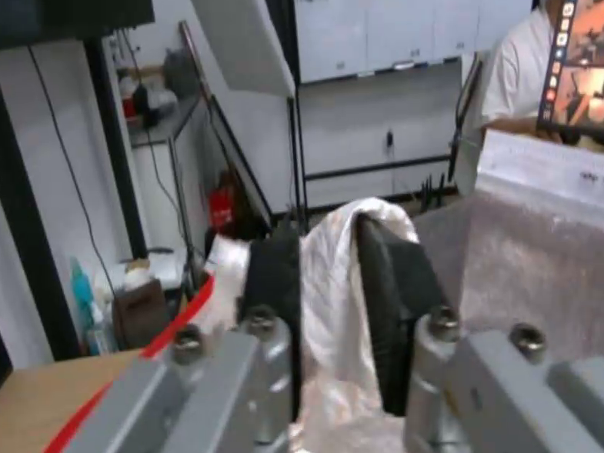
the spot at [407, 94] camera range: 2.9 meters.
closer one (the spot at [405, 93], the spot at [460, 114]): The spot at [460, 114].
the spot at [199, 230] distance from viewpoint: 2.2 meters.
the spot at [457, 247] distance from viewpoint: 0.3 meters.
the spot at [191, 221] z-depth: 2.0 meters.
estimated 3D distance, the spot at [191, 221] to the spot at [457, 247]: 1.9 meters.
